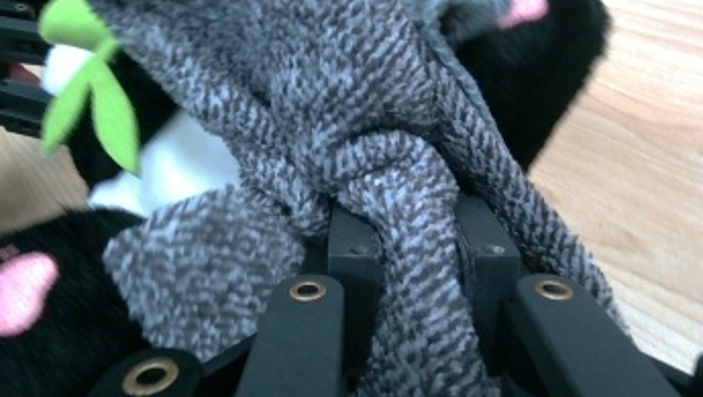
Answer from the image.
Q1. Pick the nearer of the surface at <510, 375> and the surface at <302, 86>.
A1. The surface at <510, 375>

Q2. Determine the distance from the surface at <500, 72> to the surface at <137, 31>. In inches, please. Round it.
A2. About 3 in

Q3. Work out which of the surface at <137, 31> and the surface at <453, 37> is closer to the camera.
A3. The surface at <453, 37>

Q4. Can you tell how far the surface at <251, 147> is from the camera? In inches, please. Round it.
A4. About 4 in

Q5. Estimate how far from the lens the surface at <500, 72> is. In inches, please. Round it.
A5. About 3 in

Q6. Is the surface at <447, 92> more than 7 in from where the picture was taken? Yes or no?
A6. No

